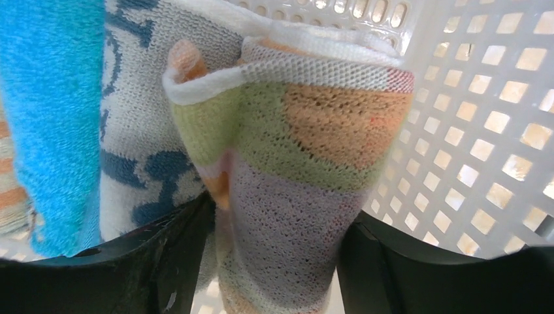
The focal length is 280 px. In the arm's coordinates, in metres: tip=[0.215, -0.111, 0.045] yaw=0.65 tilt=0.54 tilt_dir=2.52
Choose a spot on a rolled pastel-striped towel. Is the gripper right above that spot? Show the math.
Rolled pastel-striped towel: at (287, 130)
Spot straight below the gripper: (269, 197)
Error right in the image ≈ 0.015 m
Error up in the image ≈ 0.049 m
Image right, in the arm's axes = (cos(yaw), sin(yaw)) = (cos(0.65), sin(0.65)) = (0.796, 0.605)
Image up, in the arm's axes = (-sin(yaw), cos(yaw)) = (-0.605, 0.796)
Move = error right * image right + error up * image up = 0.015 * (0.796, 0.605) + 0.049 * (-0.605, 0.796) = (-0.018, 0.048) m
Goal = tip + move = (0.215, -0.111) + (-0.018, 0.048) = (0.197, -0.063) m
Length of the move = sqrt((-0.018)^2 + 0.048^2) = 0.051 m
Lined up (within 0.02 m)? 0.051 >= 0.02, so no
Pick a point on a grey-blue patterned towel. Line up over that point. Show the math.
Grey-blue patterned towel: at (140, 124)
Spot straight below the gripper: (269, 197)
Error right in the image ≈ -0.044 m
Error up in the image ≈ 0.045 m
Image right, in the arm's axes = (cos(yaw), sin(yaw)) = (cos(0.65), sin(0.65)) = (0.796, 0.605)
Image up, in the arm's axes = (-sin(yaw), cos(yaw)) = (-0.605, 0.796)
Move = error right * image right + error up * image up = -0.044 * (0.796, 0.605) + 0.045 * (-0.605, 0.796) = (-0.062, 0.009) m
Goal = tip + move = (0.215, -0.111) + (-0.062, 0.009) = (0.153, -0.102) m
Length of the move = sqrt((-0.062)^2 + 0.009^2) = 0.063 m
Lined up before moving (within 0.02 m)? 0.063 >= 0.02, so no
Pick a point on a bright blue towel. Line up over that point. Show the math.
Bright blue towel: at (51, 98)
Spot straight below the gripper: (269, 197)
Error right in the image ≈ -0.088 m
Error up in the image ≈ 0.053 m
Image right, in the arm's axes = (cos(yaw), sin(yaw)) = (cos(0.65), sin(0.65)) = (0.796, 0.605)
Image up, in the arm's axes = (-sin(yaw), cos(yaw)) = (-0.605, 0.796)
Move = error right * image right + error up * image up = -0.088 * (0.796, 0.605) + 0.053 * (-0.605, 0.796) = (-0.102, -0.011) m
Goal = tip + move = (0.215, -0.111) + (-0.102, -0.011) = (0.113, -0.122) m
Length of the move = sqrt((-0.102)^2 + (-0.011)^2) = 0.103 m
Lined up before moving (within 0.02 m)? 0.103 >= 0.02, so no
